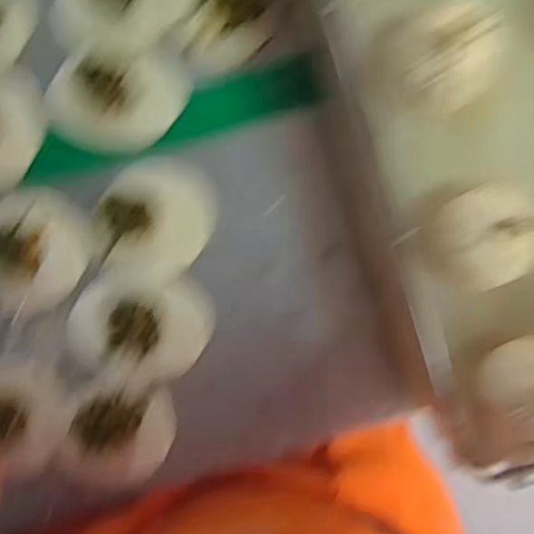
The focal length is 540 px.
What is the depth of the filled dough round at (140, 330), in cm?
42.5
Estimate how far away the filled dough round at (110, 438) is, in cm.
42.1
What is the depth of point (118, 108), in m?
0.41
